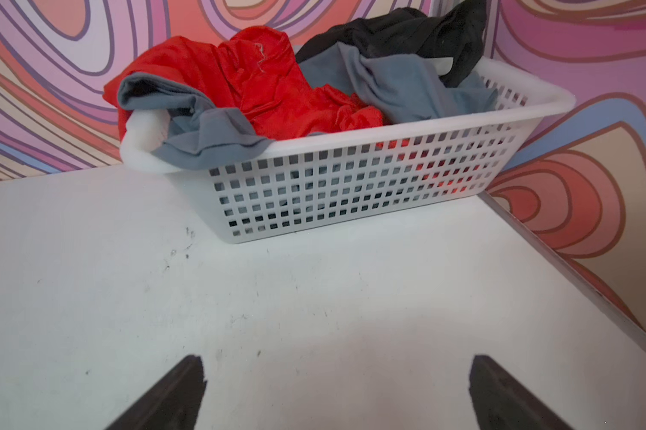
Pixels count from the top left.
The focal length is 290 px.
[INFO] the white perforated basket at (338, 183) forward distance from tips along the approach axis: 6 inches
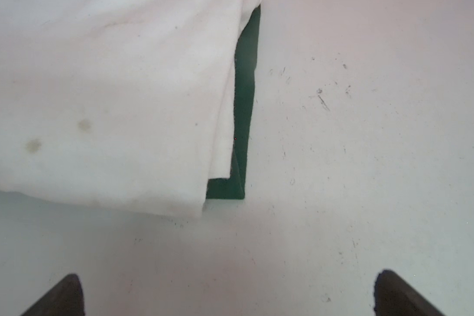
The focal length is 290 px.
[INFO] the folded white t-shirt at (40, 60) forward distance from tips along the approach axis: 4 inches
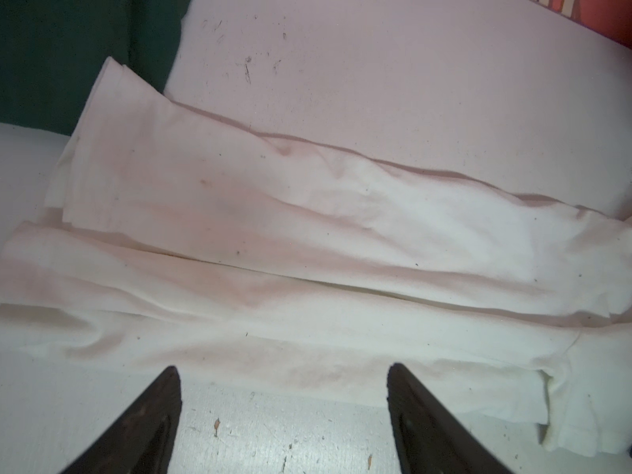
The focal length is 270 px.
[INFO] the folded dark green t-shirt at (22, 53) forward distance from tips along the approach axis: 5 inches
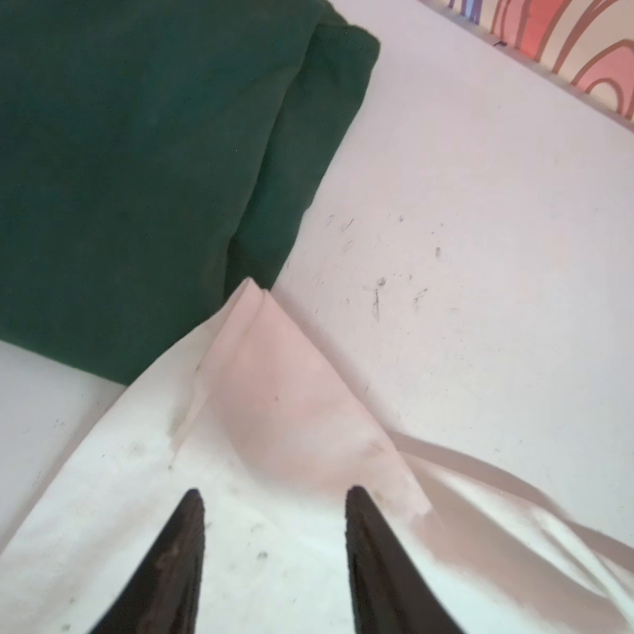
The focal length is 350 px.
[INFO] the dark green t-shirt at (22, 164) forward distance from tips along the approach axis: 3 inches
